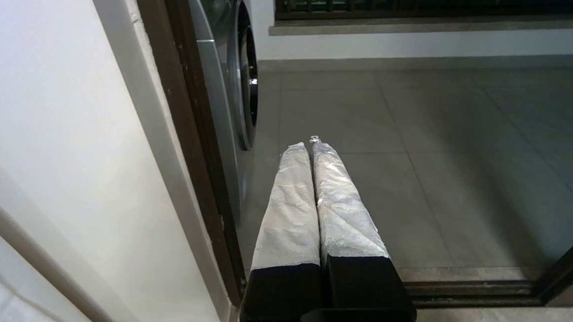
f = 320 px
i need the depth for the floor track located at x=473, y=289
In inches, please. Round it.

approx. 39 in

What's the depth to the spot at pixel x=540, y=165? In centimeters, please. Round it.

approx. 146 cm

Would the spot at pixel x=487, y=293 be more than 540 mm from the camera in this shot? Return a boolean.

true

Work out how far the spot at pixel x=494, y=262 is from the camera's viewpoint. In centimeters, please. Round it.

approx. 111 cm

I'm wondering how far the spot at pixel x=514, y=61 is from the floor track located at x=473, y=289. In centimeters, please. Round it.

approx. 185 cm

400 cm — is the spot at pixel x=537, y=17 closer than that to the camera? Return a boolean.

true

